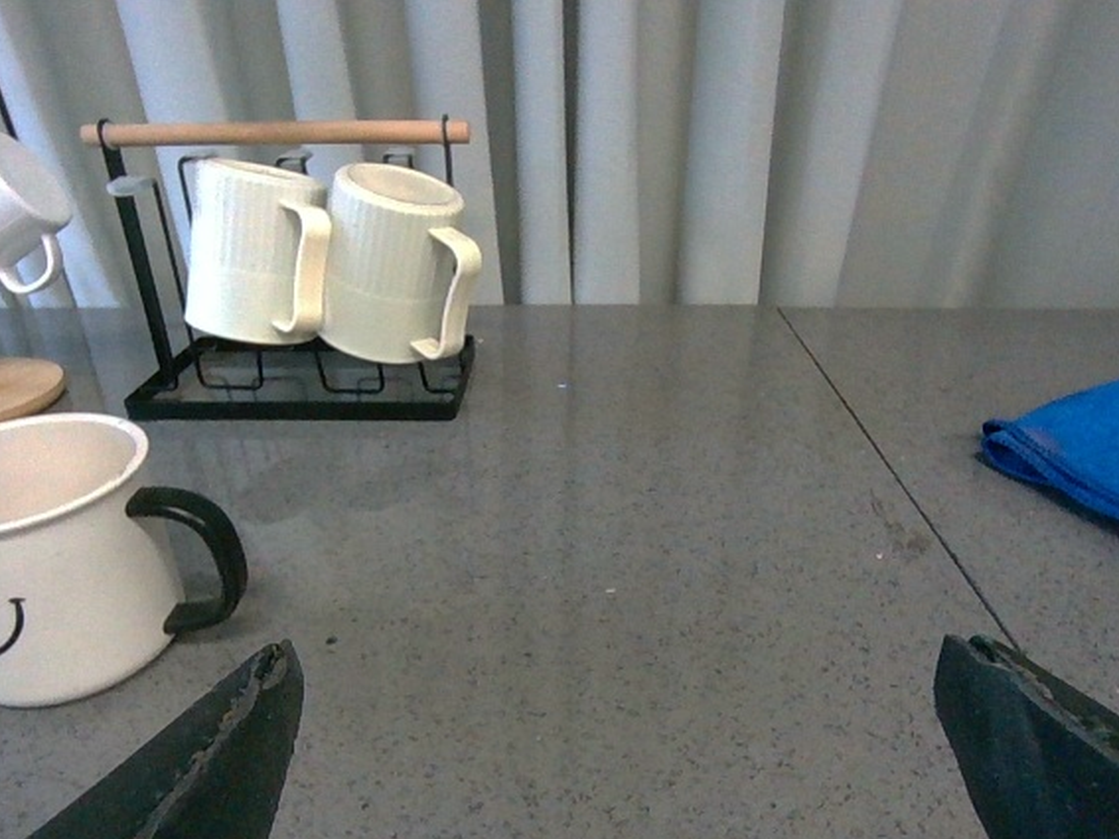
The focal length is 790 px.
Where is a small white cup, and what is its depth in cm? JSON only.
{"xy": [261, 224], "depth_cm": 45.6}
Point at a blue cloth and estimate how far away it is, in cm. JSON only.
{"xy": [1090, 443], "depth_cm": 43.7}
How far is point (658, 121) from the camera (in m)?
0.683
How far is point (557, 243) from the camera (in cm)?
72.9
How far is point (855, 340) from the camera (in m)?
0.659
